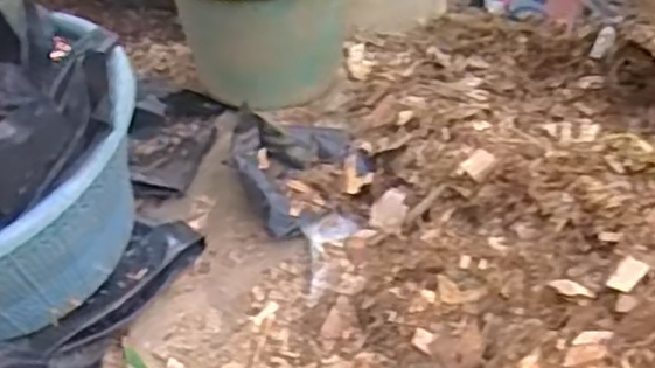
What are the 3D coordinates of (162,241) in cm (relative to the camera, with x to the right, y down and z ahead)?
(-18.2, 6.3, 89.7)

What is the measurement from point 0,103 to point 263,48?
481 mm

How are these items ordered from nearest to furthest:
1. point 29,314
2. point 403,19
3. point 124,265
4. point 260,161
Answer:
point 29,314, point 124,265, point 260,161, point 403,19

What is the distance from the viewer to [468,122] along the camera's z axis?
0.94 m

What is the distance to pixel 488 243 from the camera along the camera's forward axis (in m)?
0.80

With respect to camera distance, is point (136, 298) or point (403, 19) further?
point (403, 19)

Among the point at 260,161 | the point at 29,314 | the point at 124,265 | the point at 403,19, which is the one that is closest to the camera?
the point at 29,314

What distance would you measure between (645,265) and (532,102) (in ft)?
1.37

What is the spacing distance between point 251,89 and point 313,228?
0.33 metres

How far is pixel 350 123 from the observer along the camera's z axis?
1109 millimetres

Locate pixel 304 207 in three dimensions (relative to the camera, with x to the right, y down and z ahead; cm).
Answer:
(-2.6, 2.5, 89.3)

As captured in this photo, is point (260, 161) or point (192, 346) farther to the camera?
point (260, 161)

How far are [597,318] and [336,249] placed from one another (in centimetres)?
31.3

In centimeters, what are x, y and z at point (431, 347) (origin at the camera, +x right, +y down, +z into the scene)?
(9.5, 14.9, 75.3)

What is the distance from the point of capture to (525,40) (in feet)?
3.91

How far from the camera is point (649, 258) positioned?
67.1 cm

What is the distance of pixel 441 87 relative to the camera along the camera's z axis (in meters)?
1.04

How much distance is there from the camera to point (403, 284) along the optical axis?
81.6cm

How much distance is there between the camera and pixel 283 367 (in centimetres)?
81.3

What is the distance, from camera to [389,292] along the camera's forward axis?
0.81m

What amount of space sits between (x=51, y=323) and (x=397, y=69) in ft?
2.12

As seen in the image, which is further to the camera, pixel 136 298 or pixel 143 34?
pixel 143 34

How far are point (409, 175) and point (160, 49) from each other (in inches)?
23.80
